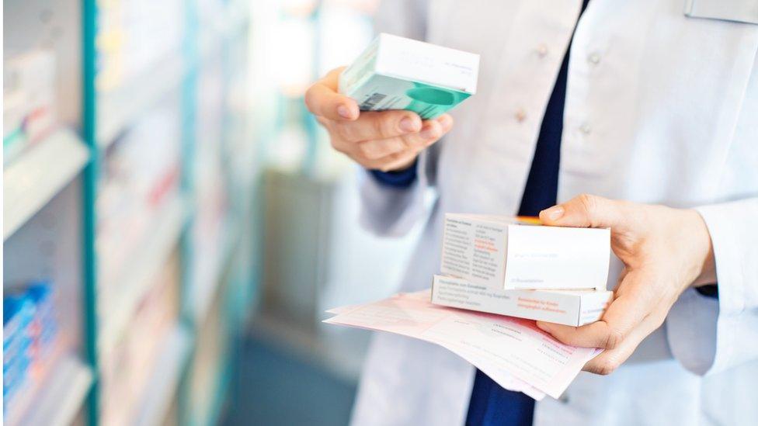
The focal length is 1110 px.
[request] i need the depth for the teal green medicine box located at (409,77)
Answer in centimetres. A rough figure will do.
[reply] about 68 cm
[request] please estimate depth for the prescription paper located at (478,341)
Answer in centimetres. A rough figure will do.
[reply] about 71 cm
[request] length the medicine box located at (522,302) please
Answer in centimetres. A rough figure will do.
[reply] about 11 cm
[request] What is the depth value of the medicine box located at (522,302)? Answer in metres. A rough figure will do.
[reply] about 0.73 m
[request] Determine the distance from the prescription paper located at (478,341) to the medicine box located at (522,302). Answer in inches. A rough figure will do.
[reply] about 2 in
